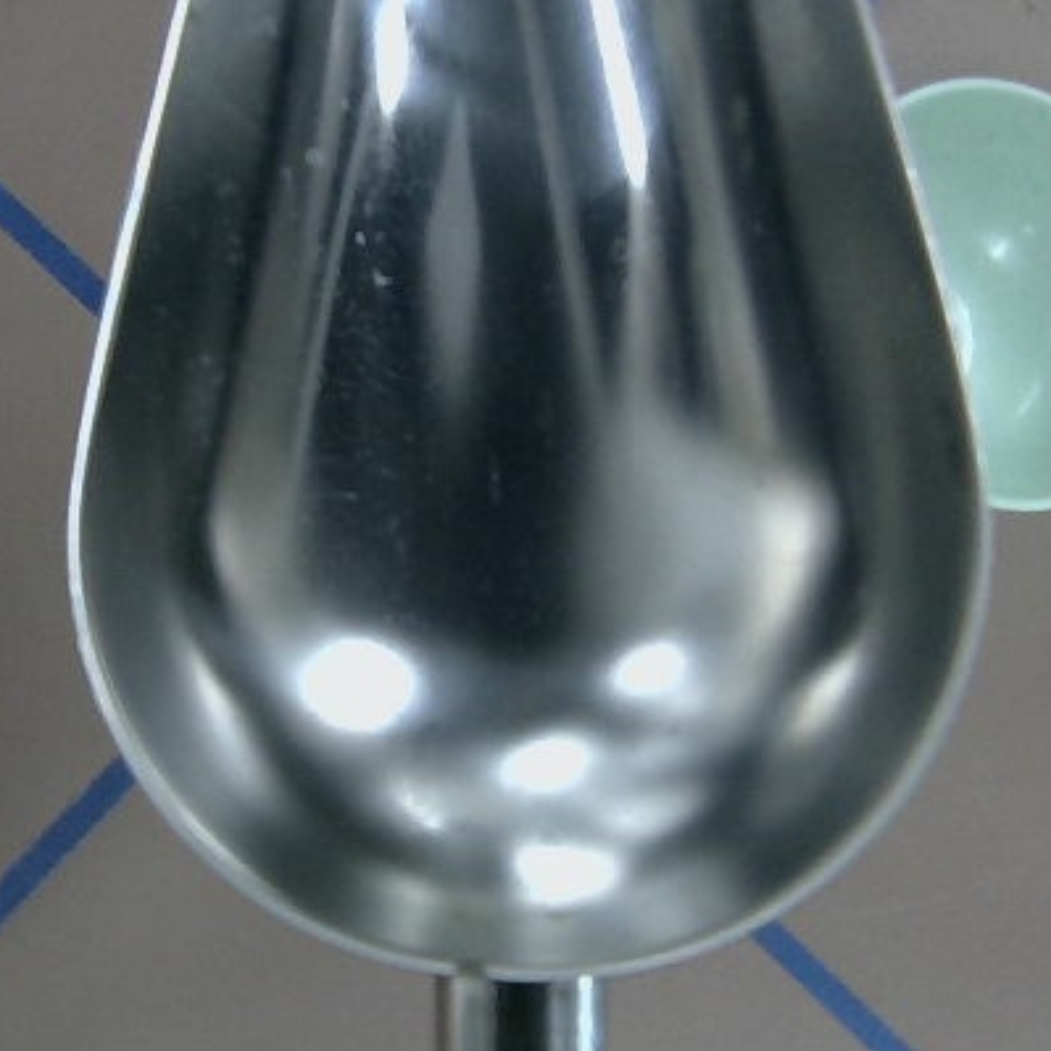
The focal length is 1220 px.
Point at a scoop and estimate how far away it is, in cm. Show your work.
Pixel: (528, 512)
Edges: (72, 526), (983, 526)
Apparent size = 983 - 72 = 911 px
Physical size ≈ 12.8 cm
Distance = focal length × physical size / apparent size = 1220 × 12.8 / 911 = 17.1 cm
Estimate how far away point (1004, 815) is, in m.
0.418
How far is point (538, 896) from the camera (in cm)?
14.2
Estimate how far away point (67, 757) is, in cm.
35.8
